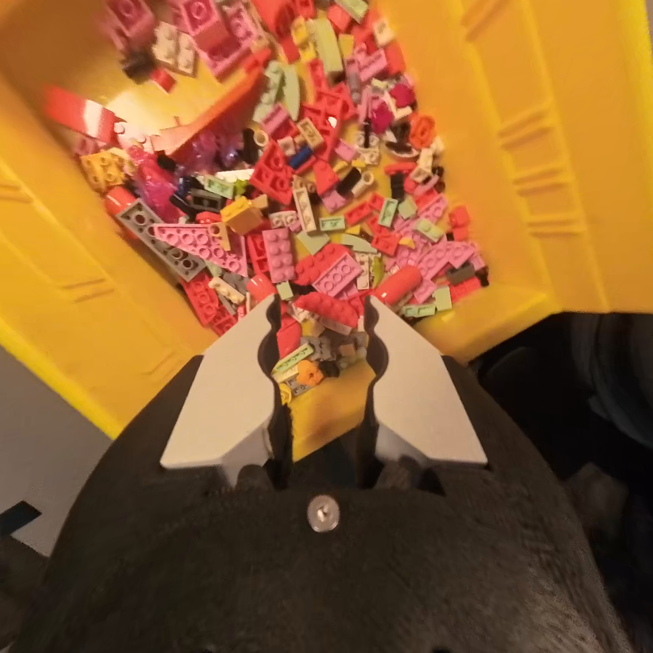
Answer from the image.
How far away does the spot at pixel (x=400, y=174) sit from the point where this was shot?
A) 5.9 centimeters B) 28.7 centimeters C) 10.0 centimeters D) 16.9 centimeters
D

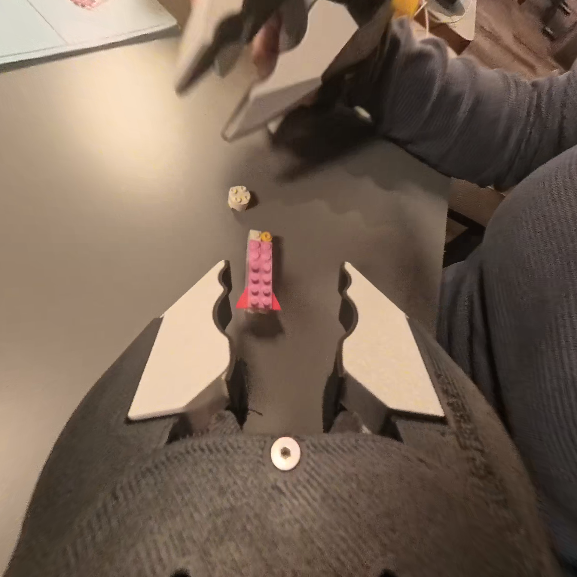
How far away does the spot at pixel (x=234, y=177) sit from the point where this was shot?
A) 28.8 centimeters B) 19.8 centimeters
B

